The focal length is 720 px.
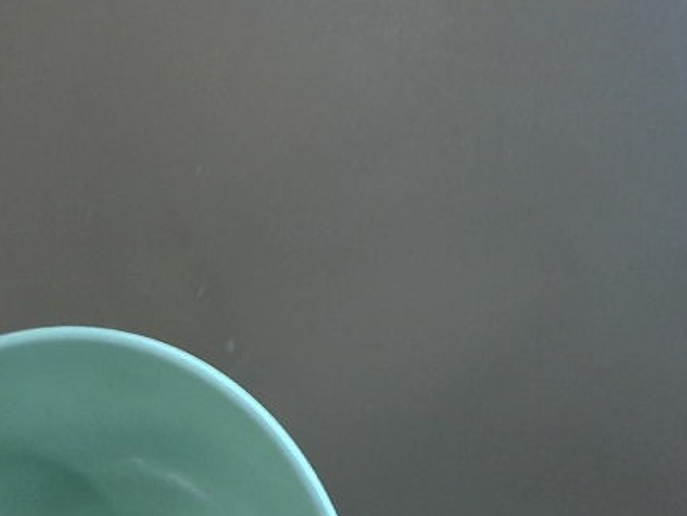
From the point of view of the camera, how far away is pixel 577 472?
0.716 feet

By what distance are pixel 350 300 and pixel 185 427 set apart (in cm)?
6.8

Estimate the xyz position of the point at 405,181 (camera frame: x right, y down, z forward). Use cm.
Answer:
(2.1, -2.6, 24.7)

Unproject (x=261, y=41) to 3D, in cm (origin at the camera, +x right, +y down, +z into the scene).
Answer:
(-3.1, -8.1, 26.7)

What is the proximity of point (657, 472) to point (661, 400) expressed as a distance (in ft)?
0.067

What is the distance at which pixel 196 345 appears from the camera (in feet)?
0.795

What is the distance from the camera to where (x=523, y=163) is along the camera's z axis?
24.3 centimetres

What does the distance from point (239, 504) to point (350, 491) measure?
3.7 centimetres

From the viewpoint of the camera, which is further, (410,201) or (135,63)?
(135,63)

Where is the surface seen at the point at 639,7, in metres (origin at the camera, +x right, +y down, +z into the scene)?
(0.100, -0.085, 0.251)

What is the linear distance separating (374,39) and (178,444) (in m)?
0.155

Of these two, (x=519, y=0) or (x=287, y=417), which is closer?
(x=287, y=417)

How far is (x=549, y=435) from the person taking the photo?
0.222 metres

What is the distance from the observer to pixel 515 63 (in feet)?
0.828

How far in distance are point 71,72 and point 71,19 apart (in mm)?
24

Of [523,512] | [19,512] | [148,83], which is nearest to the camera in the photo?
[19,512]

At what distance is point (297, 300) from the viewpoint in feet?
0.793

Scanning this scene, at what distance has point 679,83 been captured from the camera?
243 millimetres

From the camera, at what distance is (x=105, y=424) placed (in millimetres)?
191

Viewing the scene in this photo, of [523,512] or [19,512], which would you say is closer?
[19,512]

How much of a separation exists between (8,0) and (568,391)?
260 mm

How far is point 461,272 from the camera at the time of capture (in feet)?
0.776

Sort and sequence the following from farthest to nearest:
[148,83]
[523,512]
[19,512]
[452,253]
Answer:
[148,83]
[452,253]
[523,512]
[19,512]
